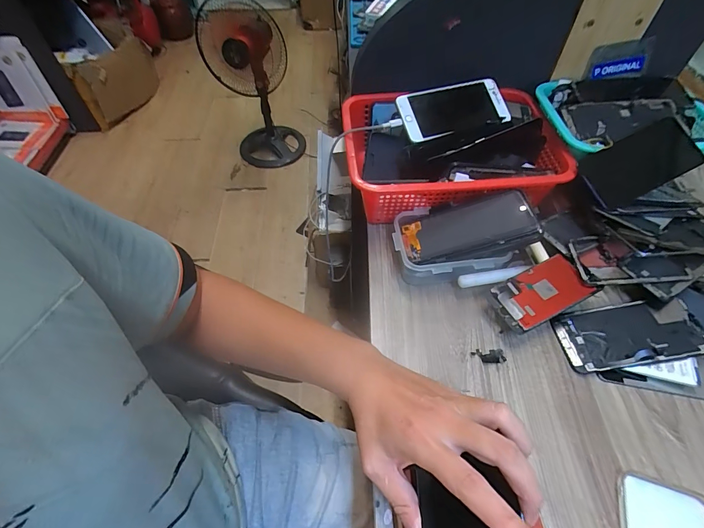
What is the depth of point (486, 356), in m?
0.411
